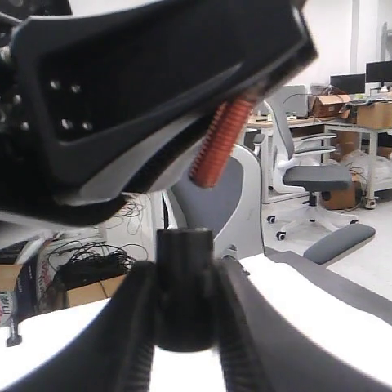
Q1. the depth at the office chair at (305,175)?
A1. 9.2 ft.

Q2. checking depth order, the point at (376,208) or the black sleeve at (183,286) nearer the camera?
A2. The black sleeve at (183,286).

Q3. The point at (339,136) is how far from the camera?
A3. 11.5 ft.

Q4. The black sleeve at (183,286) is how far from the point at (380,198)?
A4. 12.6 ft.

